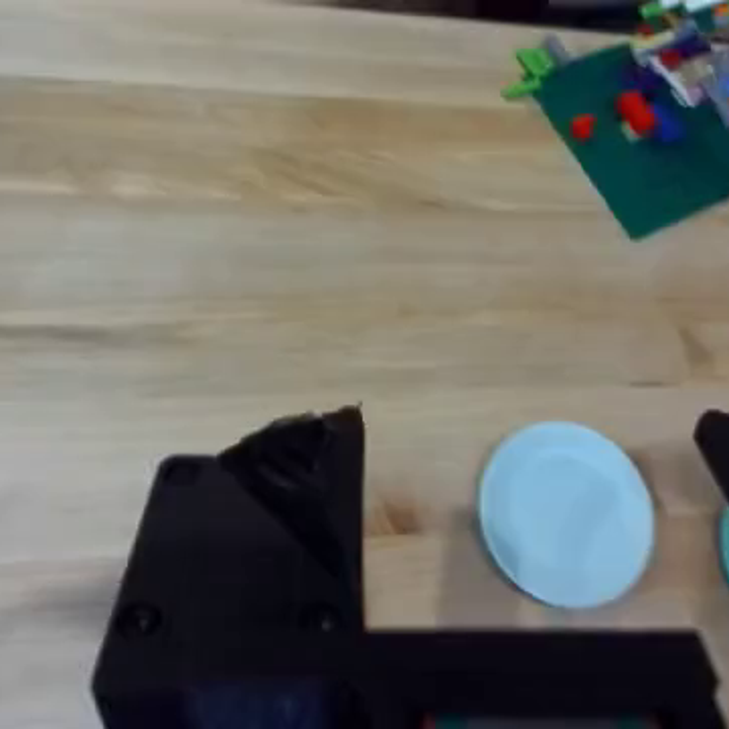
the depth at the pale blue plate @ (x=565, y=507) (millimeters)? It's 462 mm away.
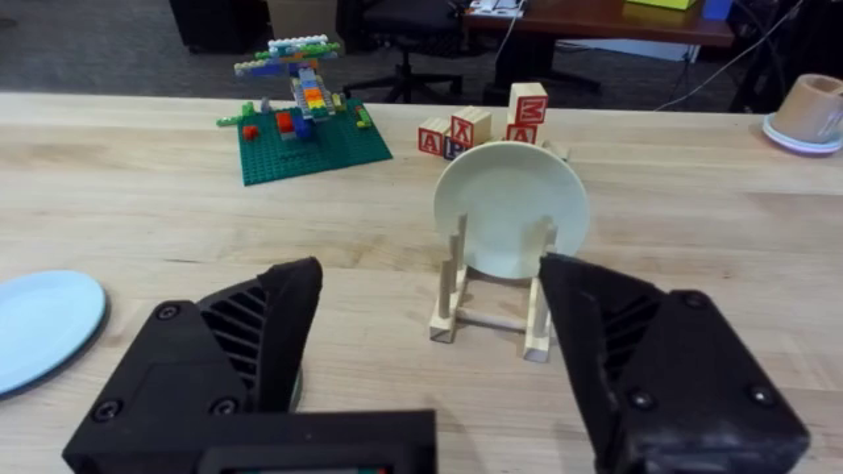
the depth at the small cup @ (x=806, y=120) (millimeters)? It's 524 mm away.
